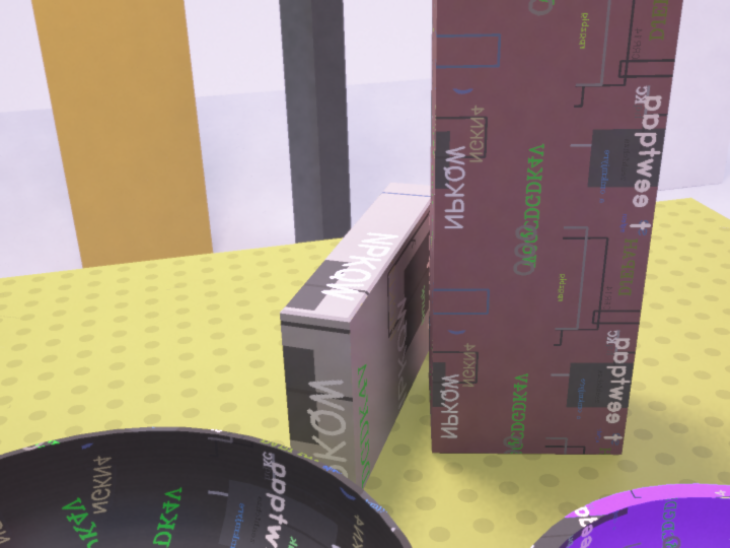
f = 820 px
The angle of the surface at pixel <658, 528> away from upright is 11 deg.
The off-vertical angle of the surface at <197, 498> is 20 deg.
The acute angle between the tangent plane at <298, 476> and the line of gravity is 3 deg.
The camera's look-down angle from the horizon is 26 deg.
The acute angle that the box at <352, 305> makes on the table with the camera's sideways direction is 72 deg.
